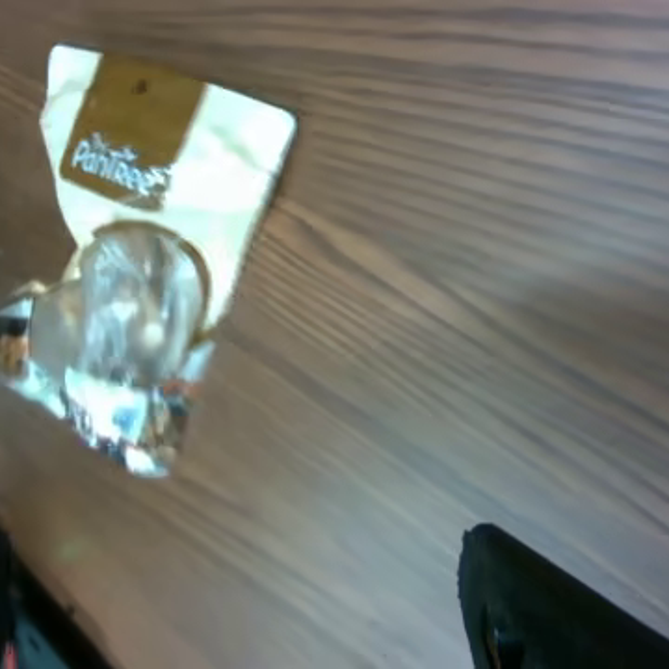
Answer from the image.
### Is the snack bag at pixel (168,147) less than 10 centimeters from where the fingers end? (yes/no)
no

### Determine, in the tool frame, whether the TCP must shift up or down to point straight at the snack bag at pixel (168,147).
up

